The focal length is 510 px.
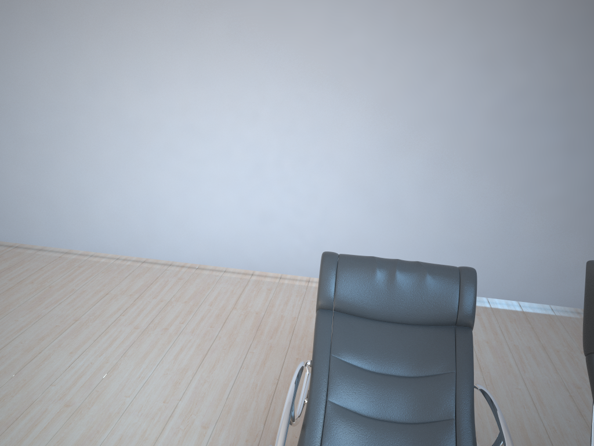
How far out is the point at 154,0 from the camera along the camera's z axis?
391 cm

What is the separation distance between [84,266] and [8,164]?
1136 millimetres

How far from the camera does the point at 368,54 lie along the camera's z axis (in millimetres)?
3799

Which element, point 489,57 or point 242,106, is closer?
point 489,57

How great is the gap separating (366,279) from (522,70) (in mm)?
2256

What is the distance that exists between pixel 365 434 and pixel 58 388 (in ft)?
5.98

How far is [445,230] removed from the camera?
4.12m

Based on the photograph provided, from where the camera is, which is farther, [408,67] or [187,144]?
[187,144]

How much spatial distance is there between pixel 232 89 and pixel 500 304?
2.77 m

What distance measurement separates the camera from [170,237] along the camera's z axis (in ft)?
14.8

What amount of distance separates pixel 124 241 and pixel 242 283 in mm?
1168

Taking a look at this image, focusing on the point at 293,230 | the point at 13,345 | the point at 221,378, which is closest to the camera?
the point at 221,378

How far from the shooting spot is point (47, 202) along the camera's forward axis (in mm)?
4582

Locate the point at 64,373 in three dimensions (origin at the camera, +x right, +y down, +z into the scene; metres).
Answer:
(-1.37, 0.88, 3.02)

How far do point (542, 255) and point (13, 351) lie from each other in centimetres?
384

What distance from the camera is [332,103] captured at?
394 centimetres

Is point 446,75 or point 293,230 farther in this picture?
point 293,230

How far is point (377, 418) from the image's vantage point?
2.11 metres

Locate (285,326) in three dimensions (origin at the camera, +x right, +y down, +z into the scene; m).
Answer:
(-0.08, 0.74, 3.69)

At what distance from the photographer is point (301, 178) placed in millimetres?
4164

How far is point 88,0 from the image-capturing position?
399cm

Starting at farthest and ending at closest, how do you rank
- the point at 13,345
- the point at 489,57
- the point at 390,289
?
the point at 489,57 → the point at 13,345 → the point at 390,289

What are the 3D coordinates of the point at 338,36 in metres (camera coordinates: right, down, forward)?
(0.31, -1.37, 3.80)
